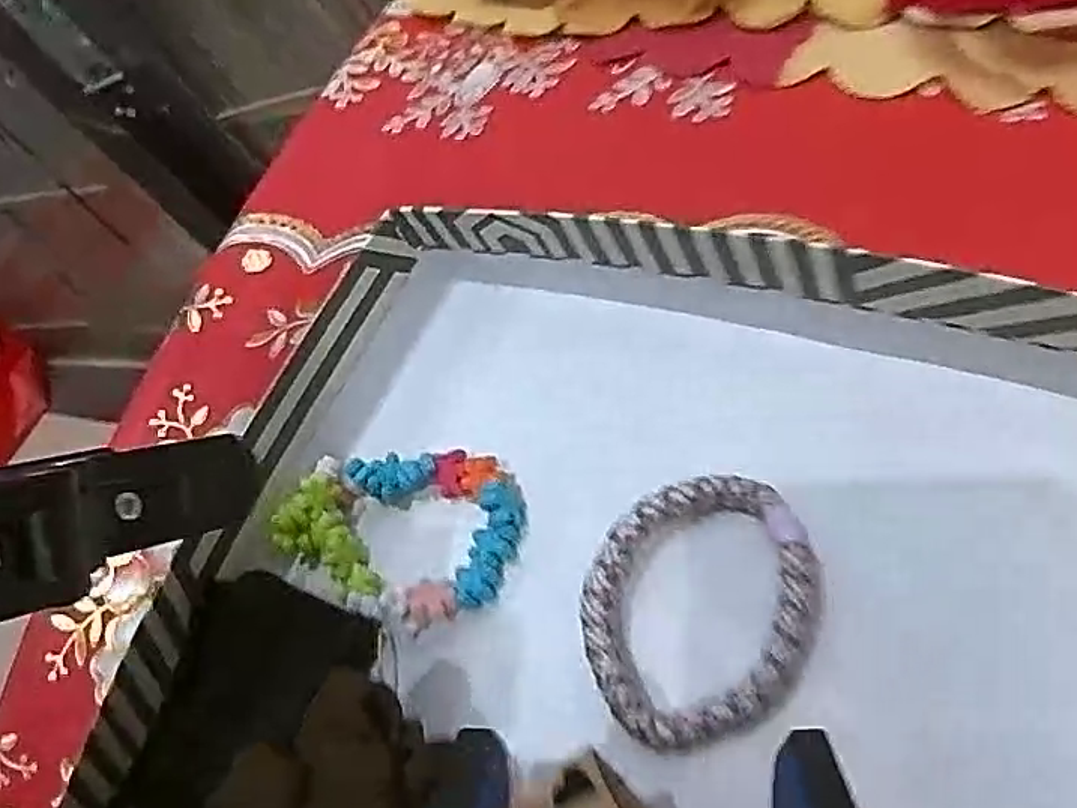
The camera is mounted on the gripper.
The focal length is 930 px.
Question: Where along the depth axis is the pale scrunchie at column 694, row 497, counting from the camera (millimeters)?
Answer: 216 millimeters or so.

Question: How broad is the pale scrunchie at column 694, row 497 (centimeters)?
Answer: About 5.6 centimeters.

